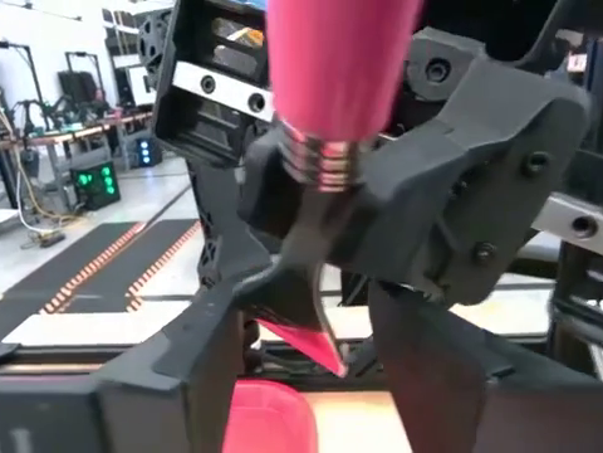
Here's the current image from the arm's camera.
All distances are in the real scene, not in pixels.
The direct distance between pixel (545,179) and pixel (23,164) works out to 5.2m.
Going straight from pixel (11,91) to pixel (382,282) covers 6.1m.
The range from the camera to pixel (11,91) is 4.7m.
